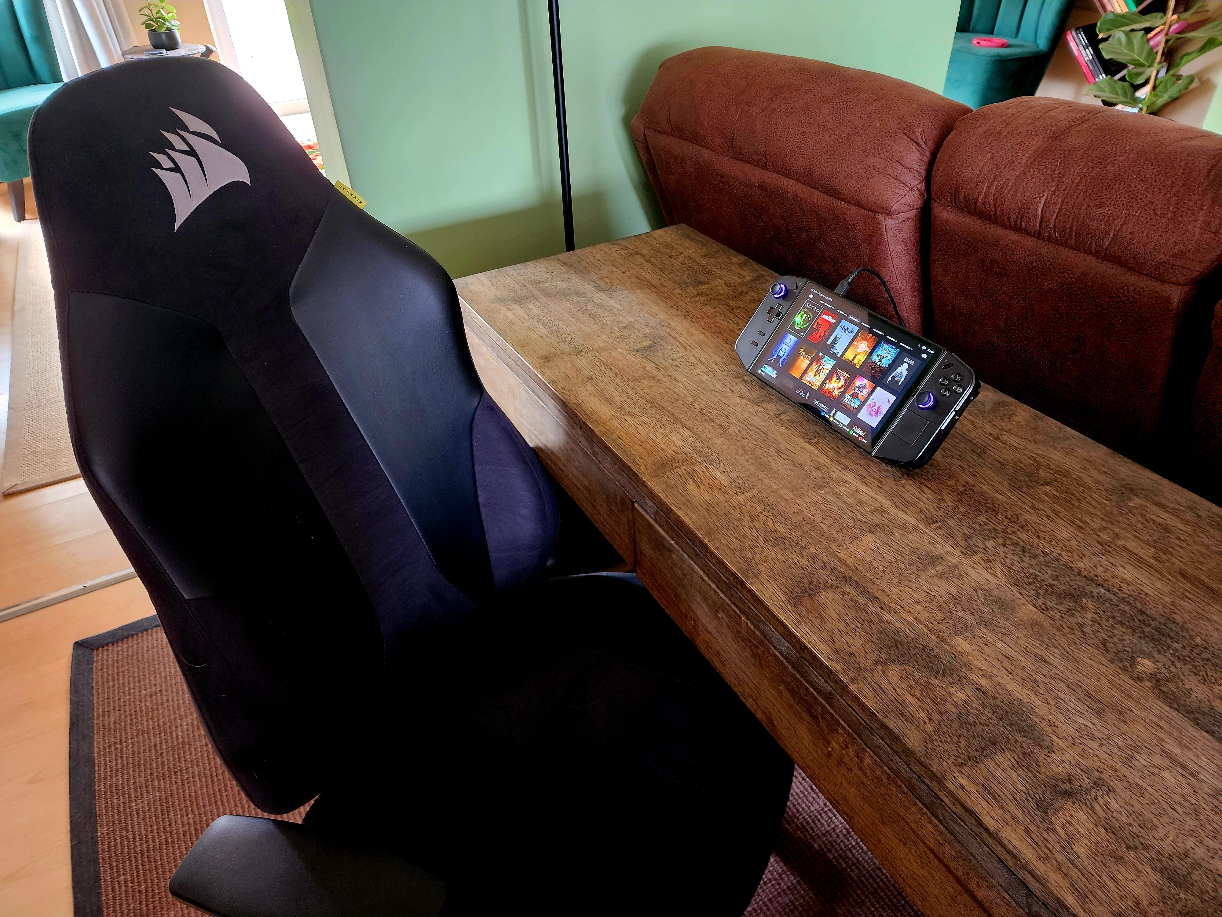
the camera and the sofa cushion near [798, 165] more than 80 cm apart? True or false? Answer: true
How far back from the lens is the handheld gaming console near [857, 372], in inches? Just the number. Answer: 42.8
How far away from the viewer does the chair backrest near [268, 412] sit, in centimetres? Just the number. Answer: 92.4
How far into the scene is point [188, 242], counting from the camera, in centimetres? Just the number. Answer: 85.4
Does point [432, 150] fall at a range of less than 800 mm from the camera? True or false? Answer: false
